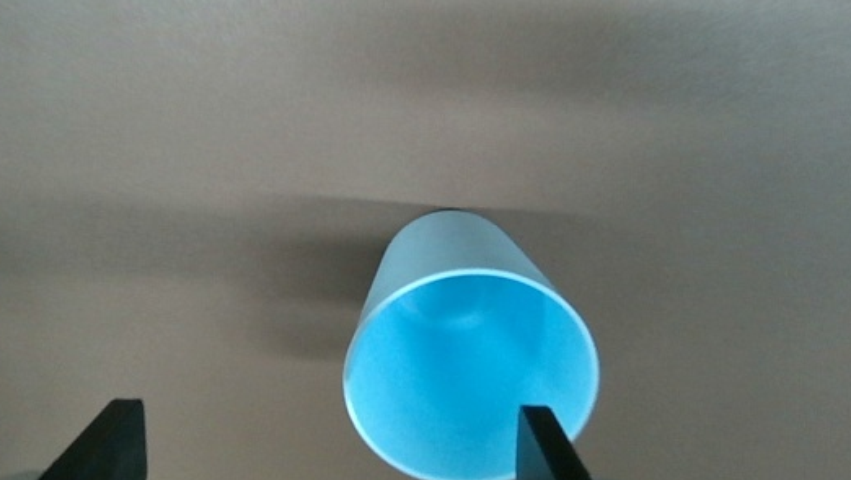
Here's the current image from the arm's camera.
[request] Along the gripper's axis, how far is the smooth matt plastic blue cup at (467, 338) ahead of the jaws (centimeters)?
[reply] 10.3 centimeters
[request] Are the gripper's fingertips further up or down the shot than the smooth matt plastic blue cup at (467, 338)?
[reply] Down
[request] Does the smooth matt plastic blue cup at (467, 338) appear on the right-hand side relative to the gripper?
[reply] Yep
